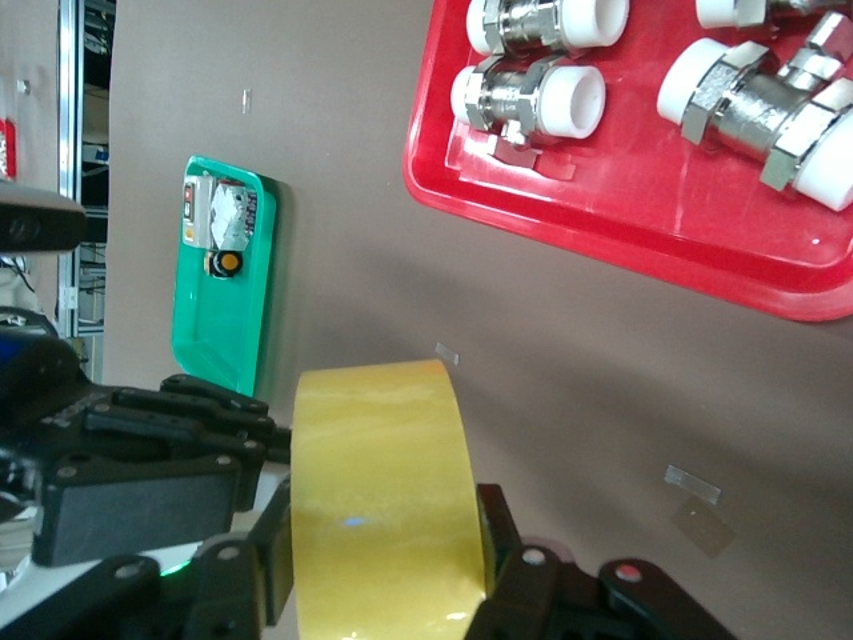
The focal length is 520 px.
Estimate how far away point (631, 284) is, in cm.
32.3
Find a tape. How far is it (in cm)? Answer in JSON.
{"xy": [387, 519], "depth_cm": 13.2}
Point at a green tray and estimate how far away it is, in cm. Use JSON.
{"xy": [217, 320], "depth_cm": 77.0}
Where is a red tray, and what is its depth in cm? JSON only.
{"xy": [629, 196], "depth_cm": 31.8}
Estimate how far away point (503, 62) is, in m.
0.345
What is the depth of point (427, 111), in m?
0.412
